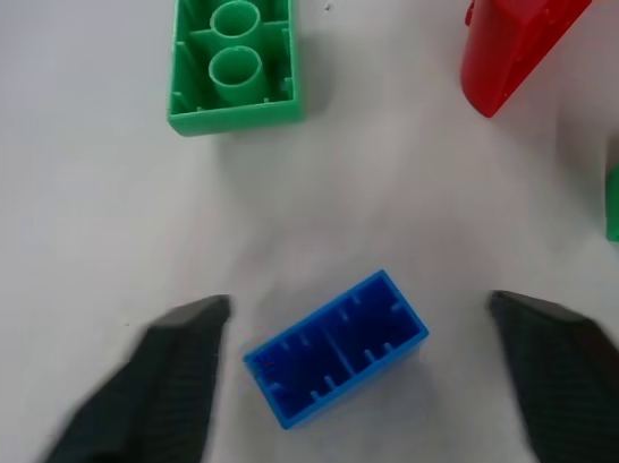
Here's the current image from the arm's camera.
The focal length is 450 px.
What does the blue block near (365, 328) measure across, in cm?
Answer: About 1.7 cm.
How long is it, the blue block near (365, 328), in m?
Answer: That's around 0.034 m.
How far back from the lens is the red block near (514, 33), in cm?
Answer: Roughly 9.6 cm from the viewpoint.
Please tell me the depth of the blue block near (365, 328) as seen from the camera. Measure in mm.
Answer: It's roughly 101 mm from the lens.
